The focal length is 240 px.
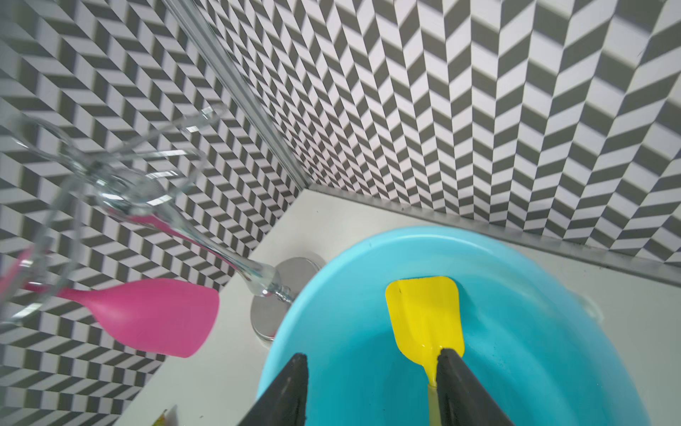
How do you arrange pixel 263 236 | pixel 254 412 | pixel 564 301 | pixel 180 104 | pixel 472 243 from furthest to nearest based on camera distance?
1. pixel 263 236
2. pixel 180 104
3. pixel 472 243
4. pixel 564 301
5. pixel 254 412

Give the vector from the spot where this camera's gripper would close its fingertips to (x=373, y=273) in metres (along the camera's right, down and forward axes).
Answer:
(0.011, -0.007, 0.125)

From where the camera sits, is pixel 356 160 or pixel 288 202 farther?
pixel 288 202

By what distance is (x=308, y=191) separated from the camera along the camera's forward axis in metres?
0.613

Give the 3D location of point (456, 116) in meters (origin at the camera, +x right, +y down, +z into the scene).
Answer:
(0.121, -0.118, 0.286)

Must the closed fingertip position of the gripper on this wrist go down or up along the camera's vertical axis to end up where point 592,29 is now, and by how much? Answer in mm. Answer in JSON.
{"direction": "up", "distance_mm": 186}

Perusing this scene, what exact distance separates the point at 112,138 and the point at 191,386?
406 mm

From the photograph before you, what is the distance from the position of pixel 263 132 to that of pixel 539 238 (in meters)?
0.552

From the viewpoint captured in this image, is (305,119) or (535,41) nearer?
(535,41)

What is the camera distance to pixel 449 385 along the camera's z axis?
0.074 metres

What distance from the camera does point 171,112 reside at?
43.2 cm

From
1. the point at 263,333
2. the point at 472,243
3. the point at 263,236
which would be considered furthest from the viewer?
the point at 263,236

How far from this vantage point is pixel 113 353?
0.430 meters

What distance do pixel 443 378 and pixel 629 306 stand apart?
364 mm

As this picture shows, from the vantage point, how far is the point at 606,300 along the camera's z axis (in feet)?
0.967

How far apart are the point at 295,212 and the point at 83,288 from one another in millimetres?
383

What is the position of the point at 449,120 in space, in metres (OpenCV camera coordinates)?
(0.115, -0.116, 0.294)

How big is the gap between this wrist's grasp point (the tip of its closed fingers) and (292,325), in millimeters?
121

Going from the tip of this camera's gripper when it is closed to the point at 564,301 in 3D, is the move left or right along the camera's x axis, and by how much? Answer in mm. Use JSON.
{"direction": "right", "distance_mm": 120}

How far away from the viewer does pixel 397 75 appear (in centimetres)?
28.7

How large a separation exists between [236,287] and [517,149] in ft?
1.806

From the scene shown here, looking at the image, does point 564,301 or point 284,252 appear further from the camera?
point 284,252

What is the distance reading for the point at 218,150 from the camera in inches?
19.80

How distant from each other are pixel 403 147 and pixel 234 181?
39.6 centimetres

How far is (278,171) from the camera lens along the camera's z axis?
61.6 cm

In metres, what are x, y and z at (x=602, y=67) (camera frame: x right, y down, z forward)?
(0.197, -0.116, 0.190)

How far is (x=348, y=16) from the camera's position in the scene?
26.6 cm
